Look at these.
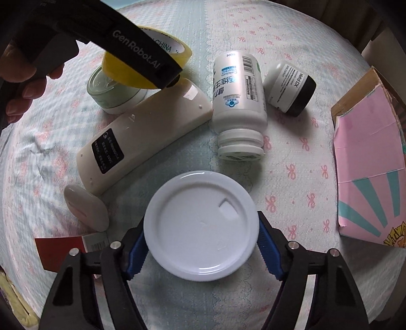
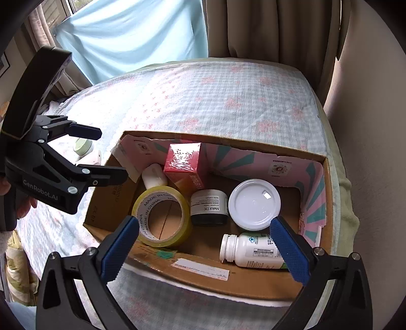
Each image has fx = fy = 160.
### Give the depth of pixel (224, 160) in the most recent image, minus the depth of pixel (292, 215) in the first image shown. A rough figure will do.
0.09 meters

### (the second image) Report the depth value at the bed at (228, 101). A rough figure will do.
0.36 meters

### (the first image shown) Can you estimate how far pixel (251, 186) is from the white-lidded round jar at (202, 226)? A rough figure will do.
0.07 meters

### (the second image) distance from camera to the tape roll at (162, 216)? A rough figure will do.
0.26 meters

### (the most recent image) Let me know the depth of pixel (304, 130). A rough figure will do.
0.29 meters

